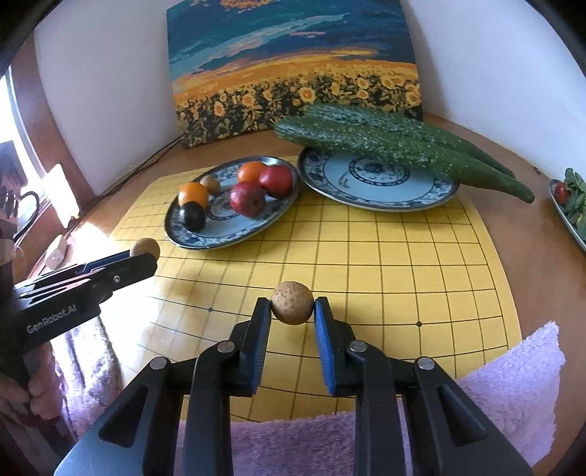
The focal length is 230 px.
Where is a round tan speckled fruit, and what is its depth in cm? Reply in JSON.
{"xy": [292, 300], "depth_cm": 11.3}
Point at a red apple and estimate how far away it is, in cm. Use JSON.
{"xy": [247, 195], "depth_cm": 18.6}
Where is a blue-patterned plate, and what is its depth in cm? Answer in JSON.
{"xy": [361, 182], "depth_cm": 21.2}
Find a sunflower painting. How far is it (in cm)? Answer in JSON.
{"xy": [247, 65], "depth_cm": 31.5}
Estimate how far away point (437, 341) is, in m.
0.108
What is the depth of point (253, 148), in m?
0.333
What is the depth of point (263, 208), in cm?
20.6
